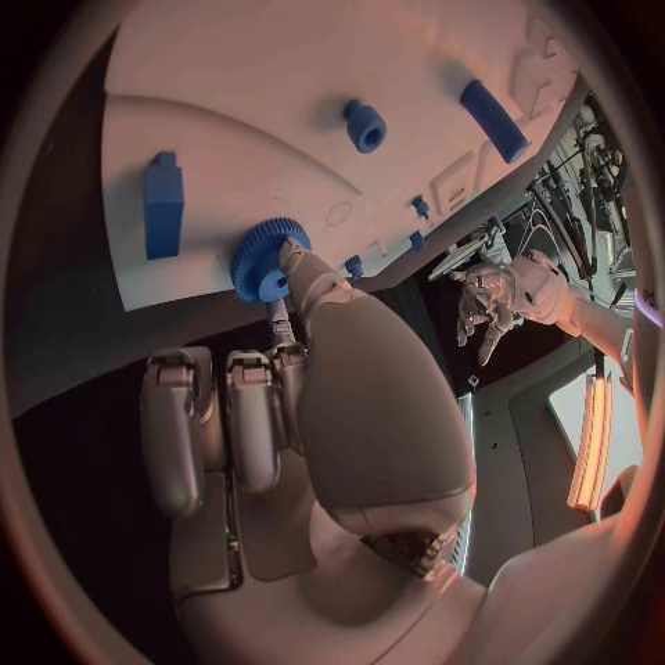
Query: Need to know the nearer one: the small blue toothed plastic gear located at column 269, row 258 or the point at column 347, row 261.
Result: Looking at the small blue toothed plastic gear located at column 269, row 258 and the point at column 347, row 261, the camera sits closer to the small blue toothed plastic gear located at column 269, row 258.
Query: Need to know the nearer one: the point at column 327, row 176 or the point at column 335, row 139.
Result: Looking at the point at column 327, row 176 and the point at column 335, row 139, the camera sits closer to the point at column 335, row 139.
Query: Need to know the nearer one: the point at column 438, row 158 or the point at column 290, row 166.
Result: Looking at the point at column 438, row 158 and the point at column 290, row 166, the camera sits closer to the point at column 290, row 166.
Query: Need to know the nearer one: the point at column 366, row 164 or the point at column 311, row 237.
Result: Looking at the point at column 366, row 164 and the point at column 311, row 237, the camera sits closer to the point at column 366, row 164.
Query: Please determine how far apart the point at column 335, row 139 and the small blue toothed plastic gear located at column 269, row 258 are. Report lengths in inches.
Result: The direct distance between the point at column 335, row 139 and the small blue toothed plastic gear located at column 269, row 258 works out to 2.9 in.
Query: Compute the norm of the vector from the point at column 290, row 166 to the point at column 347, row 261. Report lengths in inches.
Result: As the crow flies, the point at column 290, row 166 to the point at column 347, row 261 is 6.3 in.
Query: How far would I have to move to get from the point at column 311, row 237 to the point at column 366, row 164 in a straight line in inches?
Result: The direct distance between the point at column 311, row 237 and the point at column 366, row 164 works out to 2.8 in.
